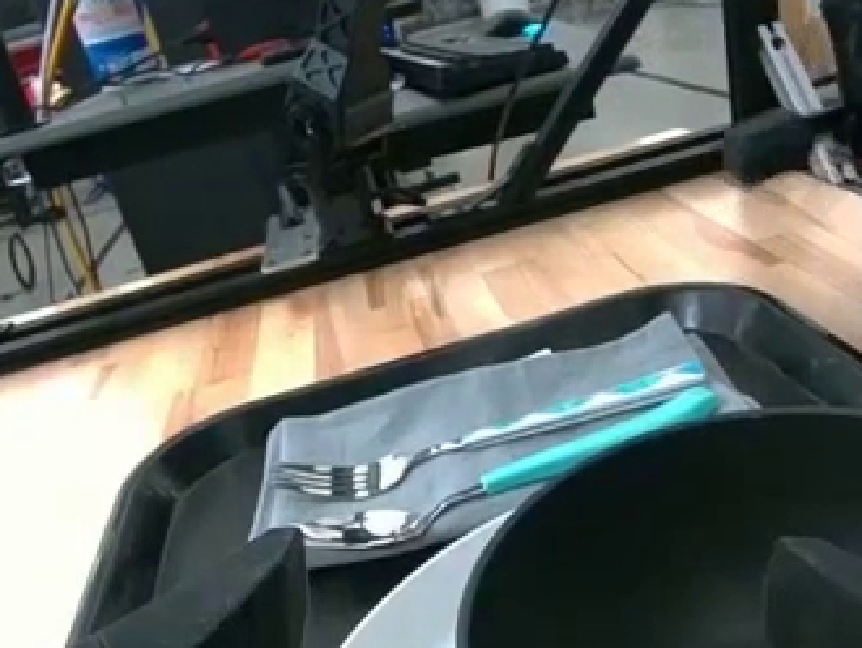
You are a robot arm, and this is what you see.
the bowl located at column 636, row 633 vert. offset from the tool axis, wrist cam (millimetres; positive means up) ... -88
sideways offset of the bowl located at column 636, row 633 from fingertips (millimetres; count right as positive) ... +41
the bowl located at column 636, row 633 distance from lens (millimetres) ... 245
